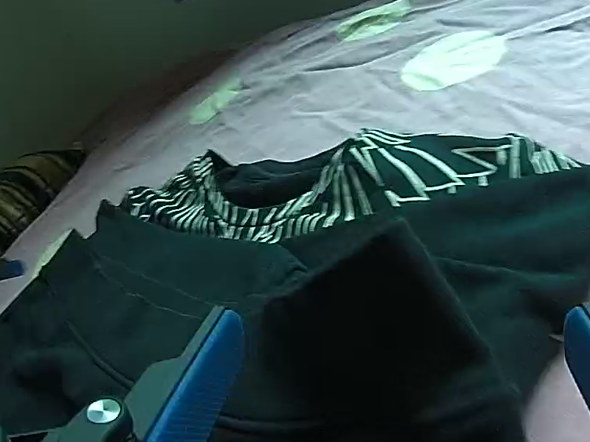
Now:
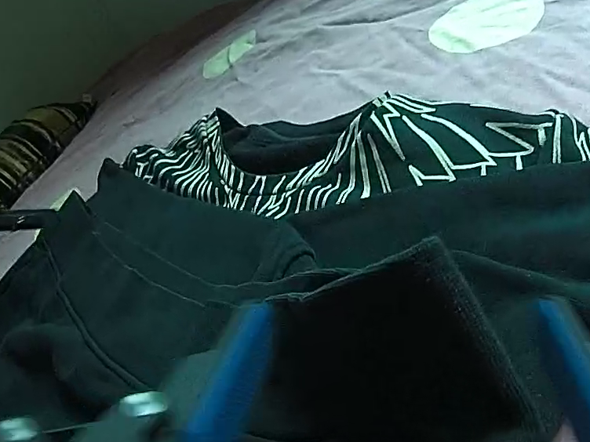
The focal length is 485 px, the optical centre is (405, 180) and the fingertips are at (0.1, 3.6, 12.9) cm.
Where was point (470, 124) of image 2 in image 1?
[439, 151]
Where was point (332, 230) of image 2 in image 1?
[320, 249]
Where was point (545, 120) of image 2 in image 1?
[505, 142]
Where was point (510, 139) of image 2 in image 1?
[475, 161]
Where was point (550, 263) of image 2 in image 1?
[512, 260]
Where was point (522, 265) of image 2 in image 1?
[488, 263]
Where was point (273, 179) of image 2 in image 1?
[264, 211]
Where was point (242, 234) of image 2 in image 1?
[238, 258]
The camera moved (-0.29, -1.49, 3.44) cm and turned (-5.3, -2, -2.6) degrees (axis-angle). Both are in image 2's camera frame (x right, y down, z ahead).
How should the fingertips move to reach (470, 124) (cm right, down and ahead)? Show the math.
In image 1: (439, 151)
Lens distortion: small
With the camera's turn undone = (439, 151) rotated by (5.3, 2, 2.6) degrees = (459, 107)
Parallax in y = 107 - 124 = -17 px
Pixels from centre = 107 - 180 = -73 px
Depth = (focal length * move down - pixels from centre * move ahead) / parallax = (485 * (-1.49) - (-73) * 3.44) / (-17) = (-722.65 - (-251.12)) / (-17) = -471.53 / (-17) = 27.7 cm
Right of the camera = (x - centre x) * depth / focal length = (470 - 405) * 27.7 / 485 = 3.7 cm
Down from the camera = (y - centre y) * depth / focal length = (124 - 180) * 27.7 / 485 = -3.2 cm
Offset = (right, down, depth) - fingertips = (3.7, -3.2, 27.7) - (0.1, 3.6, 12.9) = (3.6, -6.8, 14.8) cm
If I closed now, would that point be between the fingertips? no
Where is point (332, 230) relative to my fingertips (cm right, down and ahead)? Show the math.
In image 1: (320, 249)
Lens distortion: small
With the camera's turn undone = (320, 249) rotated by (5.3, 2, 2.6) degrees = (336, 200)
Parallax in y = 200 - 230 = -30 px
Pixels from centre = 200 - 180 = 20 px
Depth = (focal length * move down - pixels from centre * move ahead) / parallax = (485 * (-1.49) - 20 * 3.44) / (-30) = (-722.65 - 68.8) / (-30) = -791.45 / (-30) = 26.4 cm
Right of the camera = (x - centre x) * depth / focal length = (332 - 405) * 26.4 / 485 = -4.0 cm
Down from the camera = (y - centre y) * depth / focal length = (230 - 180) * 26.4 / 485 = 2.7 cm
Offset = (right, down, depth) - fingertips = (-4.0, 2.7, 26.4) - (0.1, 3.6, 12.9) = (-4.1, -0.9, 13.5) cm
If I closed now, would that point be between the fingertips? no
